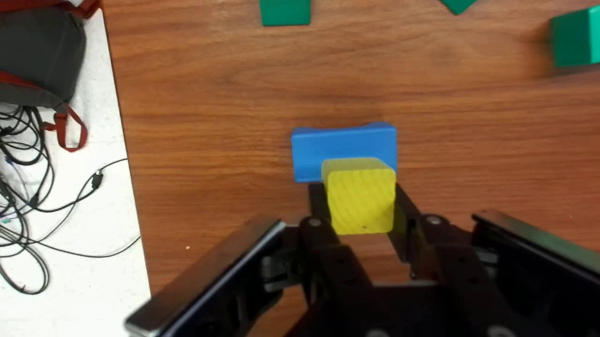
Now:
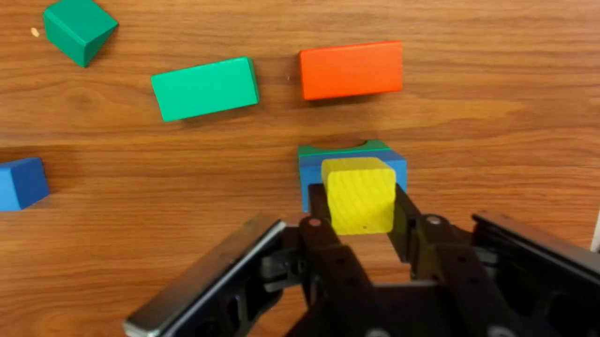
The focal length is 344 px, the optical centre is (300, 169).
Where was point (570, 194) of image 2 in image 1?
out of view
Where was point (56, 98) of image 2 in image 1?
[415, 52]
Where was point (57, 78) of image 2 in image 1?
[422, 29]
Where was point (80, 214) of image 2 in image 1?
[413, 188]
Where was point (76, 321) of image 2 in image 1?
hidden
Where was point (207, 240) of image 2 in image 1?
[557, 217]
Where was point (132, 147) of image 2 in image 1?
[491, 106]
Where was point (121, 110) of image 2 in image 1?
[488, 62]
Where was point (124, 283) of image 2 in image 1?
hidden
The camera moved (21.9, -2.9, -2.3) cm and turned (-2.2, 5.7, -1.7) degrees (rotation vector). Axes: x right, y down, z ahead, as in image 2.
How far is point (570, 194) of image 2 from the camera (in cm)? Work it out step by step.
Same point in image 1: out of view, so can't triangulate
Depth by eye ≈ 26.2 cm
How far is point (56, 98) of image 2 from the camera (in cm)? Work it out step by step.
Same point in image 1: (415, 52)
Lens distortion: small
With the camera's turn undone = (415, 52) rotated by (2.2, -5.7, 1.7) degrees = (383, 44)
Disparity in x = 383 - 56 = 327 px
Pixels from centre = 383 - 300 = 83 px
Depth = (focal length × move right - pixels from centre × move ahead) / disparity = (344 × 21.9 - 83 × (-2.3)) / 327 = (7533.6 - (-190.9)) / 327 = 7724.5 / 327 = 23.6 cm
